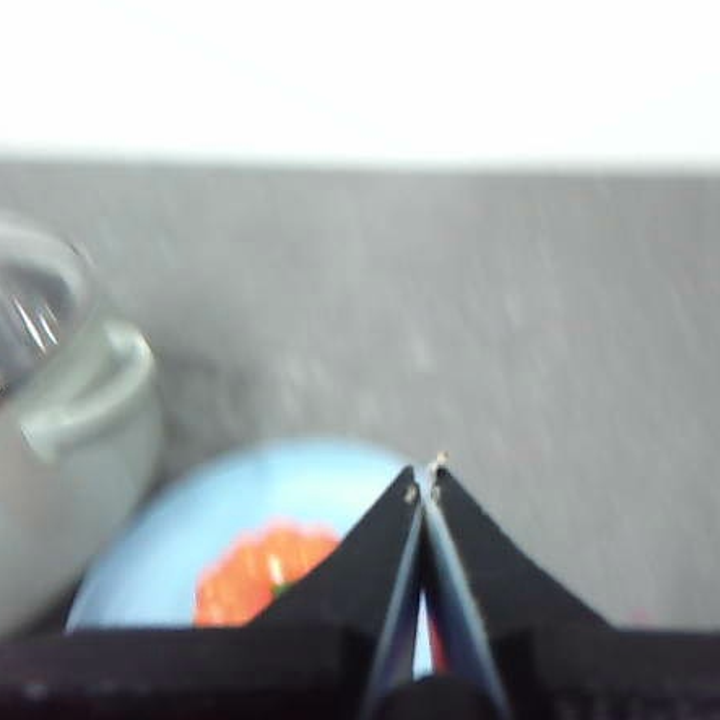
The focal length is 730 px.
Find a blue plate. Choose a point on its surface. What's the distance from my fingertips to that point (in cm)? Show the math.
Where the fingertips would meet: at (423, 485), depth ~ 13.4 cm
Blue plate: at (311, 483), depth ~ 42.3 cm
Forward = object depth - fingertip depth = 42.3 - 13.4 = 28.9 cm
Right of the fingertips ~ -6.5 cm
Down from the fingertips ~ 5.5 cm
Straight-line distance = sqrt(forward**2 + right**2 + down**2) = sqrt(28.9**2 + (-6.5)**2 + 5.5**2) = 30.1 cm
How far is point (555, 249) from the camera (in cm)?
63.6
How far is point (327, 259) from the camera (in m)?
0.66
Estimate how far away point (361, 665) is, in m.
0.07
